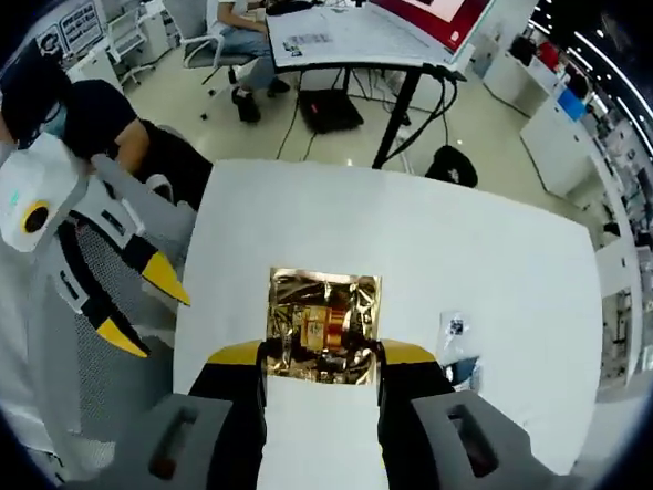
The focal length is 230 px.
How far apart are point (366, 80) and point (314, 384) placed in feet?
6.978

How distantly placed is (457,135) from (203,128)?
2029mm

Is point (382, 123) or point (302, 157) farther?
point (382, 123)

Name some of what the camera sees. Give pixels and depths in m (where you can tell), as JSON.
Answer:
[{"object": "white table", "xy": [496, 257], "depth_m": 0.341}, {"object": "small clear sachet", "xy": [452, 325]}, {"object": "gold foil packet", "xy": [324, 316], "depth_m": 0.136}, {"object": "desk", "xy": [341, 30]}]

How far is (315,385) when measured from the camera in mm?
250

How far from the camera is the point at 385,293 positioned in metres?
0.301

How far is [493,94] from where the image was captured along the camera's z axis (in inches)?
87.43

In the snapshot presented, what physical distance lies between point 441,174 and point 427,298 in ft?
3.618

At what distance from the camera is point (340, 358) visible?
0.129 m

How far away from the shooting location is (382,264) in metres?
0.314

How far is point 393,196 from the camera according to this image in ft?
1.169

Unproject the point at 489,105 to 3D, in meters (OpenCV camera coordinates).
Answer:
(2.102, -1.764, 2.042)

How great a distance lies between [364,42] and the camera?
23.3 centimetres

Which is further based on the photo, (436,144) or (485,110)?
(485,110)

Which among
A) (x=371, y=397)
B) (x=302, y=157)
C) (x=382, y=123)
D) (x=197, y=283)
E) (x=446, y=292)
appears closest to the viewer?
(x=371, y=397)

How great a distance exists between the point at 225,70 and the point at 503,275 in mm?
2484

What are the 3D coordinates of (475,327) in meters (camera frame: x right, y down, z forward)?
(0.231, 0.129, 0.293)

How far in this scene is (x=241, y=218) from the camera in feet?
1.037
